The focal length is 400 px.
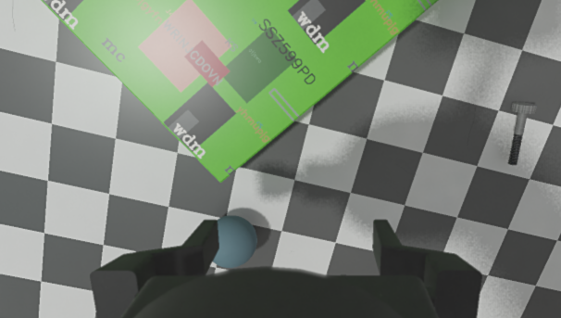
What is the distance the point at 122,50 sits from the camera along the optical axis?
0.191 metres

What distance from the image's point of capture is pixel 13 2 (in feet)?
0.699

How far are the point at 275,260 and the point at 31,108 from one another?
157 millimetres

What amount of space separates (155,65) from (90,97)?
0.055 meters

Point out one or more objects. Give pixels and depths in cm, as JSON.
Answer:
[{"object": "ball", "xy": [235, 241], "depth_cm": 21.5}, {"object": "bolt", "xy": [519, 128], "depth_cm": 20.5}]

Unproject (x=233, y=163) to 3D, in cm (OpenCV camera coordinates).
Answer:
(-2.3, 0.2, 20.4)

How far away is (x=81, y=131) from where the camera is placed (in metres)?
0.231

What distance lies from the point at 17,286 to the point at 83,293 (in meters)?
0.039

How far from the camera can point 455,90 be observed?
210 millimetres

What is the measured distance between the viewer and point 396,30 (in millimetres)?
180

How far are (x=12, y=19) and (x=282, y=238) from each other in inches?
7.11

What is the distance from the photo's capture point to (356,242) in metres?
0.241

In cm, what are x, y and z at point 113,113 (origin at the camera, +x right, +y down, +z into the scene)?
(-8.9, -2.4, 22.7)

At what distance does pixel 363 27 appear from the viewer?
0.180 m

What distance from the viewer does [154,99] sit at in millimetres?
197
